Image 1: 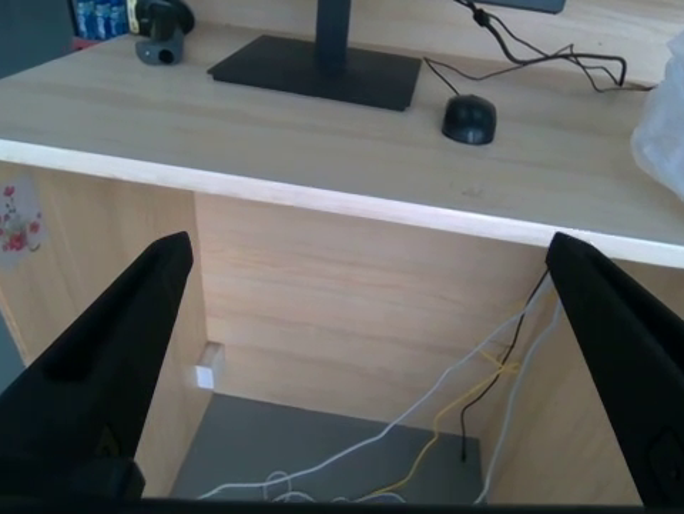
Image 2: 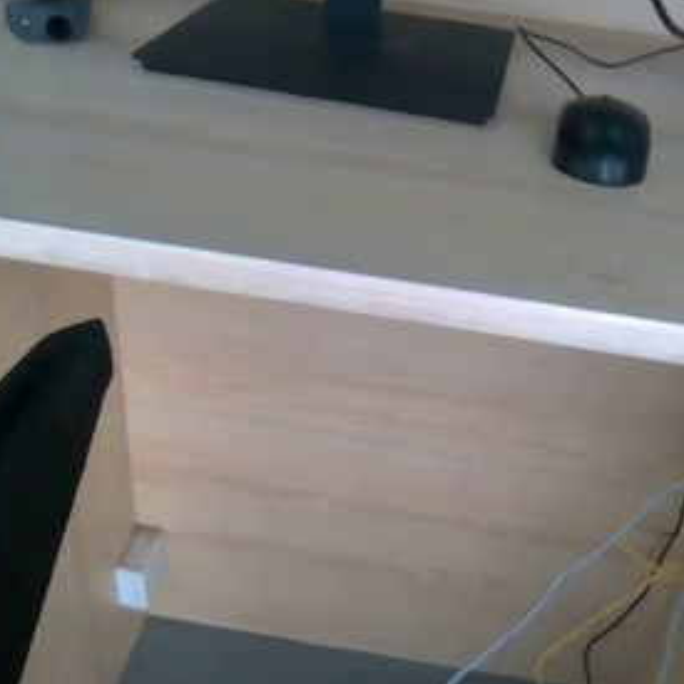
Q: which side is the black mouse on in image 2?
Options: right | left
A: right
